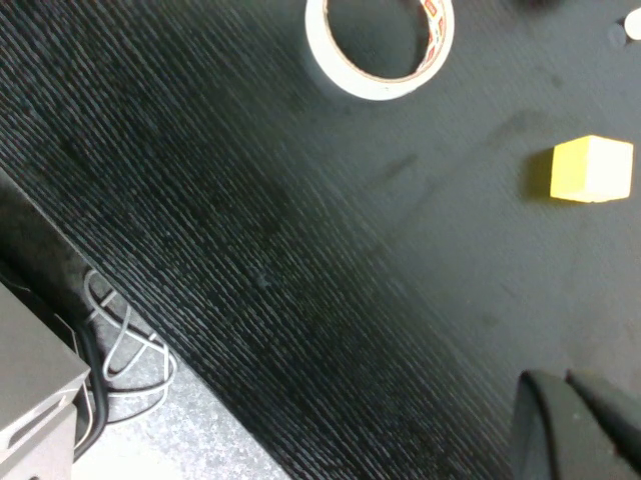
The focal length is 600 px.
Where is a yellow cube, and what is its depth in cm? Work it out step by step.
Pixel: (593, 168)
Endpoints: (589, 202), (594, 135)
Apparent size = √((594 − 589)² + (202 − 135)²) = 67 px
Actual size ≈ 4.8 cm
Distance = focal length × actual size ÷ apparent size = 600 × 4.8 ÷ 67 = 43.0 cm
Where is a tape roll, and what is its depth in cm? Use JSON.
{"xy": [379, 45], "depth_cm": 40.4}
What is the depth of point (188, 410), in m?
1.15
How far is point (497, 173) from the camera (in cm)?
42.7
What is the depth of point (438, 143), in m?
0.41
